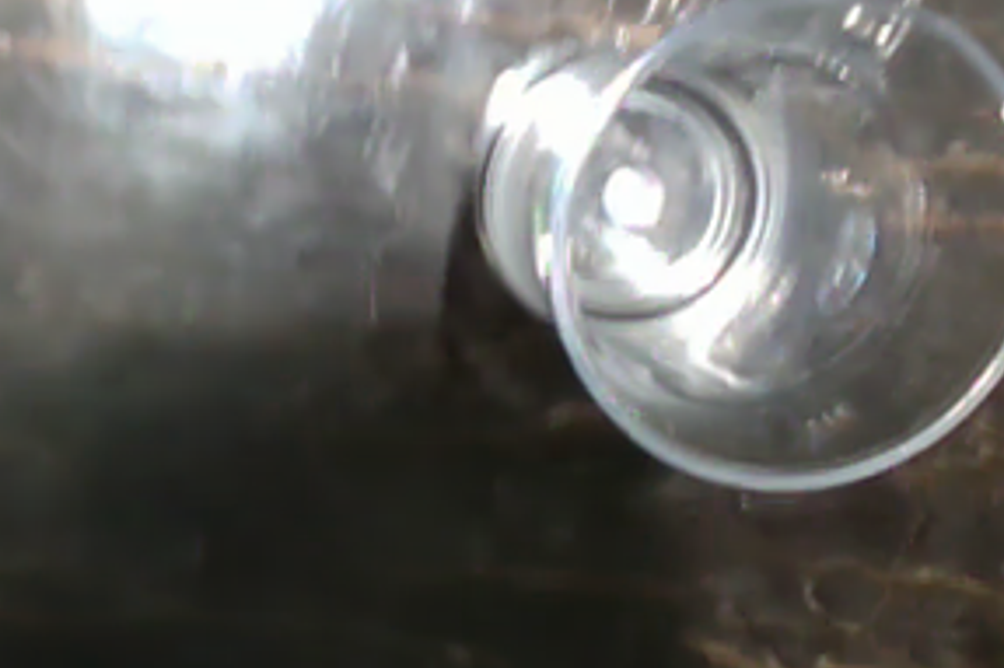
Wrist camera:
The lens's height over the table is 0.40 m.
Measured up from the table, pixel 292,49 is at 0.00 m.
